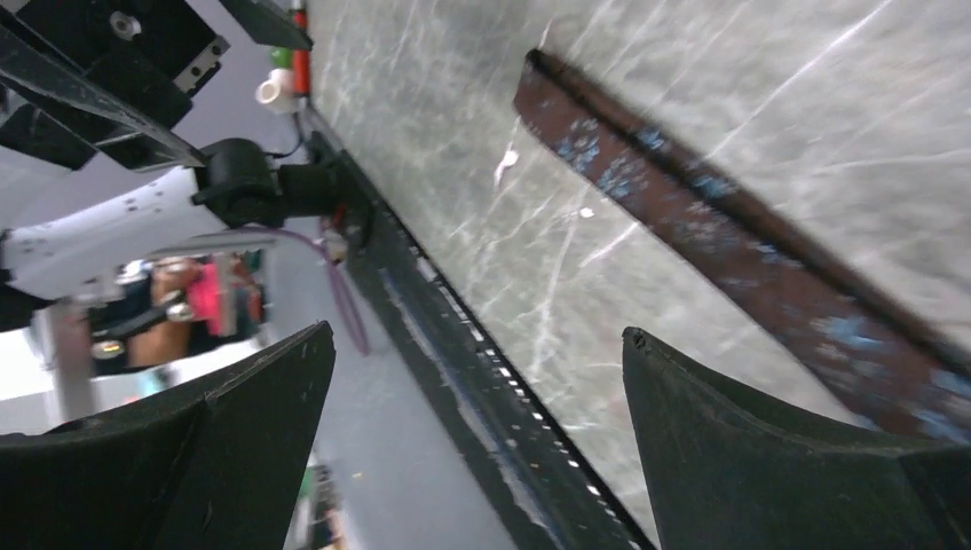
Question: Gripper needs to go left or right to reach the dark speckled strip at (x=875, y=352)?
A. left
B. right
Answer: B

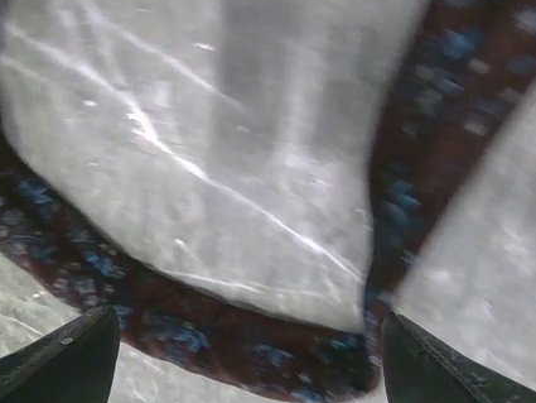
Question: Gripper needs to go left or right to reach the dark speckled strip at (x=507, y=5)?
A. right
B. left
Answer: A

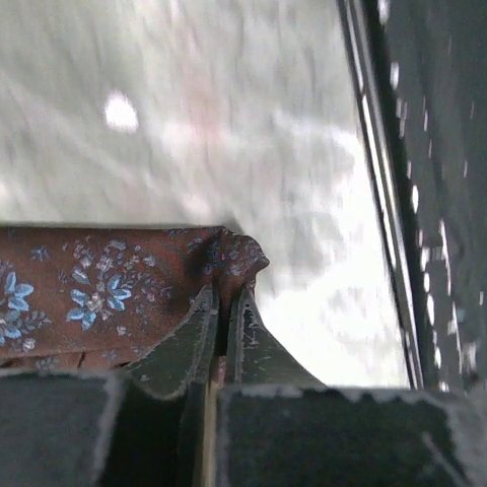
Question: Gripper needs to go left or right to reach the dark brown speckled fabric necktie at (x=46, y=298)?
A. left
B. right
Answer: A

